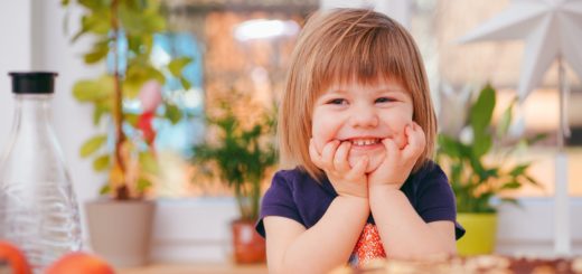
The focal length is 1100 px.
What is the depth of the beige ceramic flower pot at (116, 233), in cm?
176.7
